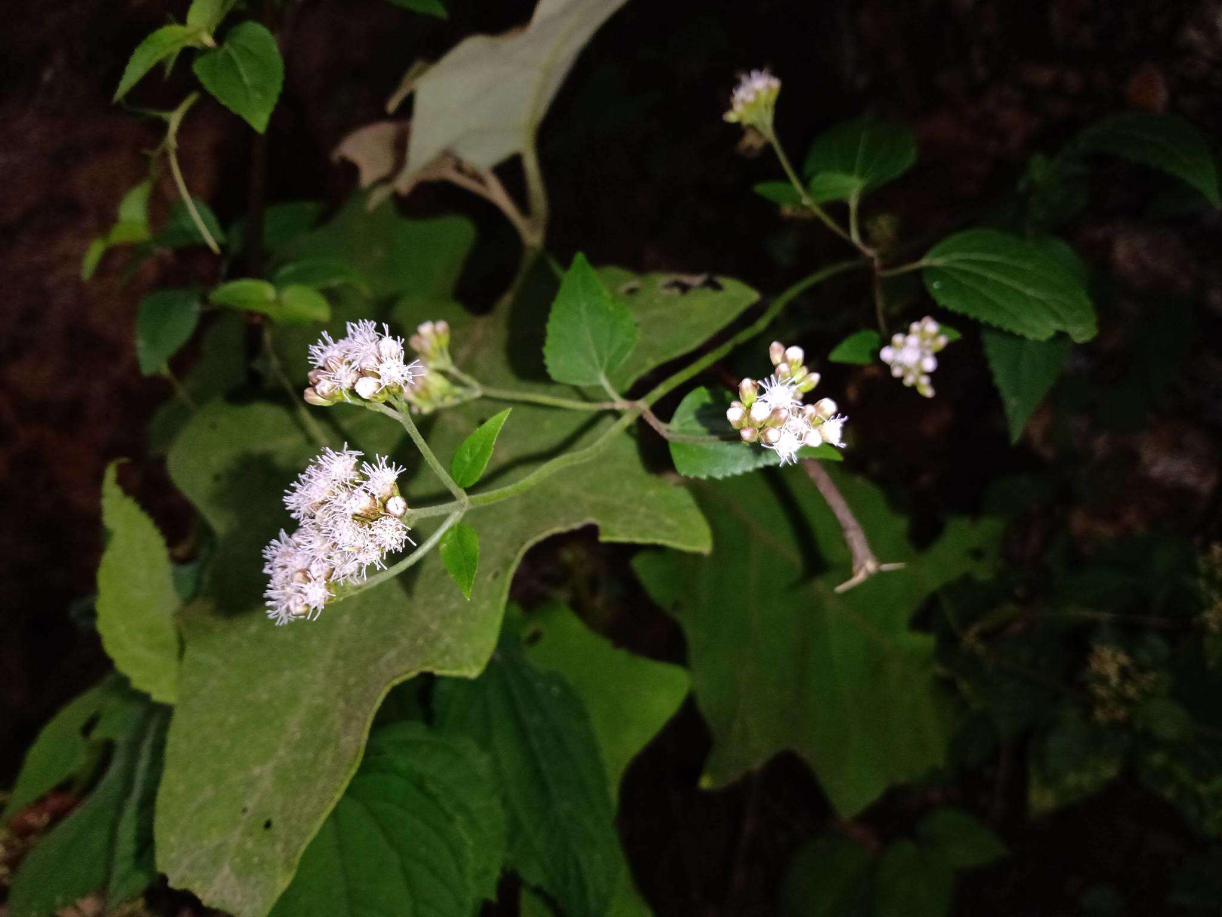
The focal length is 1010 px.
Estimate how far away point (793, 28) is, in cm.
25.6
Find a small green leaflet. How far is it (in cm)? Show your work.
Position in the image: (136, 597)
Edges: (114, 462), (156, 699)
Size in the image = sqrt((156 - 114)**2 + (699 - 462)**2) = 241 px
Physical size ~ 4.8 cm
Distance = focal length * physical size / size in the image = 1010 * 4.8 / 241 = 20.1 cm
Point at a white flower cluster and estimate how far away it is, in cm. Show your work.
Position in the image: (333, 532)
Edges: (272, 620), (384, 456)
Size in the image = sqrt((384 - 272)**2 + (620 - 456)**2) = 199 px
Physical size ~ 2.9 cm
Distance = focal length * physical size / size in the image = 1010 * 2.9 / 199 = 14.7 cm
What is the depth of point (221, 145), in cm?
26.0
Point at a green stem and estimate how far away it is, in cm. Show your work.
Position in the image: (749, 328)
Edges: (644, 401), (859, 259)
Size in the image = sqrt((859 - 644)**2 + (401 - 259)**2) = 258 px
Physical size ~ 4.9 cm
Distance = focal length * physical size / size in the image = 1010 * 4.9 / 258 = 19.2 cm
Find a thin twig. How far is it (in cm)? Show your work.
Position in the image: (848, 527)
Edges: (812, 459), (870, 576)
Size in the image = sqrt((870 - 812)**2 + (576 - 459)**2) = 131 px
Physical size ~ 2.2 cm
Distance = focal length * physical size / size in the image = 1010 * 2.2 / 131 = 17.0 cm
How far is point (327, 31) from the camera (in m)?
0.267
